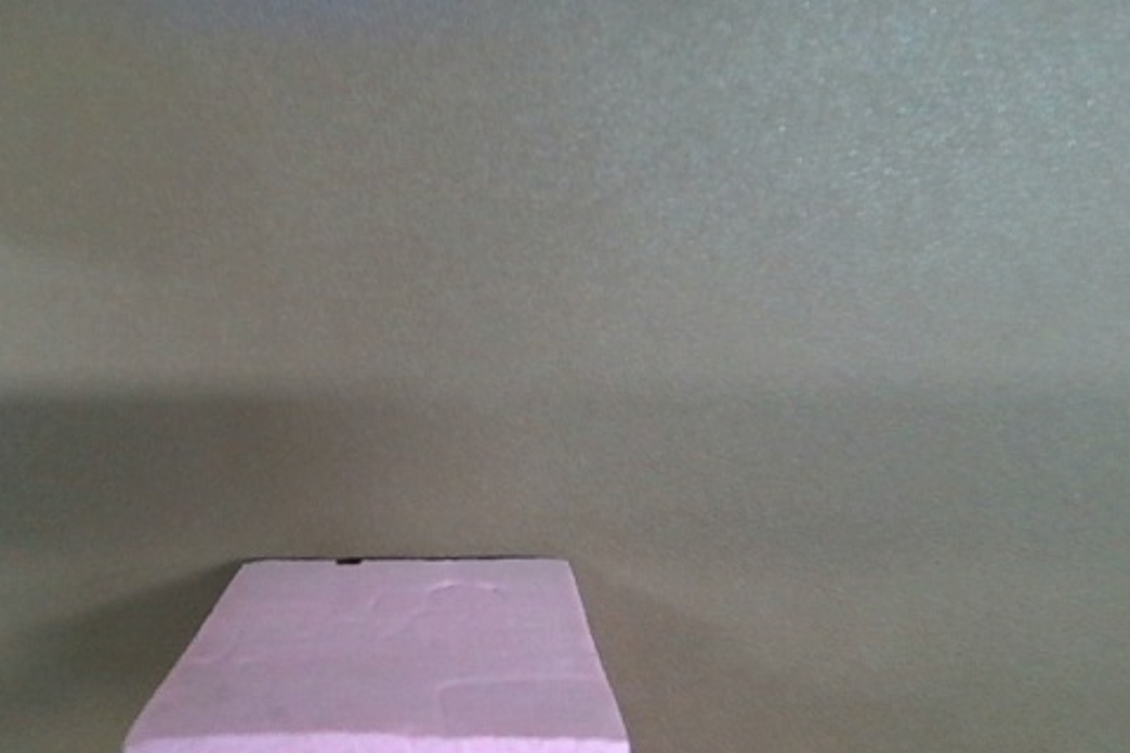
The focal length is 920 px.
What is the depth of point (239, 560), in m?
0.17
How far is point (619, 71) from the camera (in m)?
0.16
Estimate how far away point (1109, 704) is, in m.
0.18
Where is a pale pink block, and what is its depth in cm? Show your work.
Pixel: (399, 716)
Opposite edges: (140, 718), (619, 718)
Apparent span = 619 - 140 = 479 px
Actual span ≈ 5.8 cm
Depth = focal length * actual span / apparent span = 920 * 5.8 / 479 = 11.1 cm
